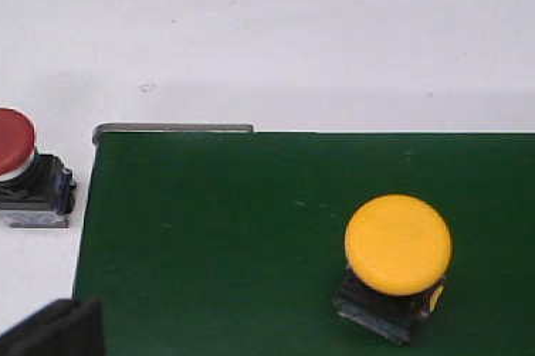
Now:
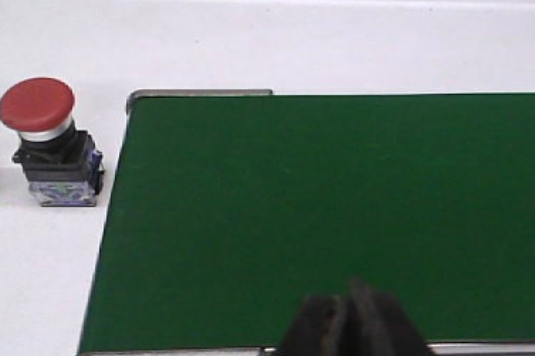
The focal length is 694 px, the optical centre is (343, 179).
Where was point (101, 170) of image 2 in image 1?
[72, 186]
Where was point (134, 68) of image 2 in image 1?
[104, 56]
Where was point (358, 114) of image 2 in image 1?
[344, 156]
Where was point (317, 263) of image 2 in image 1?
[294, 344]
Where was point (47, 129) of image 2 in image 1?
[8, 172]
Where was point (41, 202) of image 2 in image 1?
[10, 223]
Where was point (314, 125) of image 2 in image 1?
[296, 171]
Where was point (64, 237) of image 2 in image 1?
[36, 262]
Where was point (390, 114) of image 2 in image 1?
[379, 157]
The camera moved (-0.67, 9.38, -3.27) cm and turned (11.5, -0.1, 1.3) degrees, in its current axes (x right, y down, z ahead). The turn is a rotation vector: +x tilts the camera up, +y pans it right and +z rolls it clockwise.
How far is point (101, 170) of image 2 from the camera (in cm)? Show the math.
In image 1: (72, 186)
Lens distortion: small
Without the rotation = (72, 186) rotated by (-11.5, 0.1, -1.3) degrees = (69, 334)
Parallax in y = 334 − 170 = 164 px
Pixels from centre = 334 − 179 = 155 px
Depth = (focal length × move down − pixels from centre × move ahead) / parallax = (694 × 9.38 − 155 × (-3.27)) / 164 = (6509.72 − (-506.85)) / 164 = 7016.57 / 164 = 42.8 cm
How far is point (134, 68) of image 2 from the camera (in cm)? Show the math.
In image 1: (104, 56)
Lens distortion: small
Without the rotation = (104, 56) rotated by (-11.5, 0.1, -1.3) degrees = (108, 202)
Parallax in y = 202 − 68 = 134 px
Pixels from centre = 202 − 179 = 23 px
Depth = (focal length × move down − pixels from centre × move ahead) / parallax = (694 × 9.38 − 23 × (-3.27)) / 134 = (6509.72 − (-75.21)) / 134 = 6584.93 / 134 = 49.1 cm
